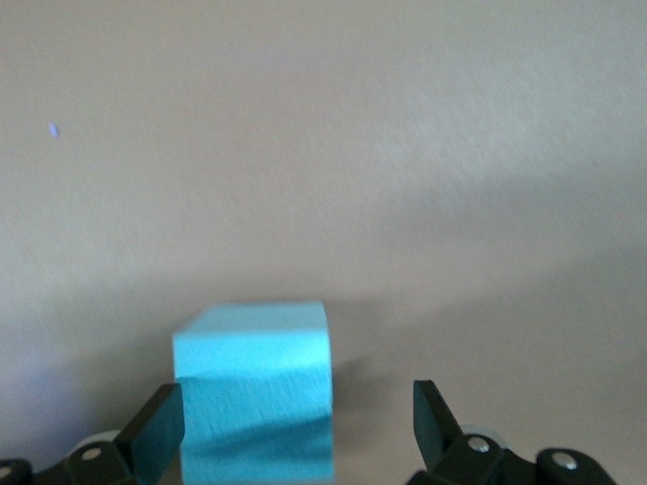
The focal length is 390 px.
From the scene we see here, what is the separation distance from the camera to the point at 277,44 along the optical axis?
8.00 inches

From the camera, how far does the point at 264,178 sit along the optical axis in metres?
0.206

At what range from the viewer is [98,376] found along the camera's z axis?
0.683 feet

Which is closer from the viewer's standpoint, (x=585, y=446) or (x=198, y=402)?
(x=198, y=402)

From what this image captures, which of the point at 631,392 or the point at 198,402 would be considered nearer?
the point at 198,402

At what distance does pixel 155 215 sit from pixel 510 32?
0.212 metres

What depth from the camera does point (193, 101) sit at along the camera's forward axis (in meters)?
0.203

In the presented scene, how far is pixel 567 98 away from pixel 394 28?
0.100 metres

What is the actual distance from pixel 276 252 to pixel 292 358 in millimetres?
73

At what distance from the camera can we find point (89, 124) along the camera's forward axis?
202 mm

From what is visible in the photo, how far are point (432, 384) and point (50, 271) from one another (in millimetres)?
199

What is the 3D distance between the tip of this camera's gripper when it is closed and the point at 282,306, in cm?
4.8

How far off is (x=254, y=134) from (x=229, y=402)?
0.131 m

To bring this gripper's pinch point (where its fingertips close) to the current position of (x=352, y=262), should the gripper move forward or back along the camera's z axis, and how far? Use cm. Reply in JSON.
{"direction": "forward", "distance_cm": 4.6}

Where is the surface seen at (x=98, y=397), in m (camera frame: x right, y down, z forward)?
(-0.122, 0.083, 0.208)

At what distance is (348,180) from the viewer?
0.207m

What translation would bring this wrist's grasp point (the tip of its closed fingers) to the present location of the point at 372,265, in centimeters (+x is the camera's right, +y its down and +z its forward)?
(3.6, -4.8, 4.6)

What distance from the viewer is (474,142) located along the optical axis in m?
0.209

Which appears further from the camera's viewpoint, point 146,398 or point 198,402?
point 146,398

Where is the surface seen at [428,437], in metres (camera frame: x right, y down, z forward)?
(0.034, 0.064, 0.129)

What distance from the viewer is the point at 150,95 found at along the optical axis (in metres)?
0.203

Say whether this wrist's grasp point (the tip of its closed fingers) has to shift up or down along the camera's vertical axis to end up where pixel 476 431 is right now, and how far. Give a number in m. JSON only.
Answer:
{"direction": "down", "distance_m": 0.044}

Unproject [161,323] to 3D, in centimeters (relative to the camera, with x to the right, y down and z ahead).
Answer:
(-8.8, 4.3, 20.8)

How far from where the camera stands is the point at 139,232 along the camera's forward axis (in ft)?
0.674

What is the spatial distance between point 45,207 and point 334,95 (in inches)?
6.40
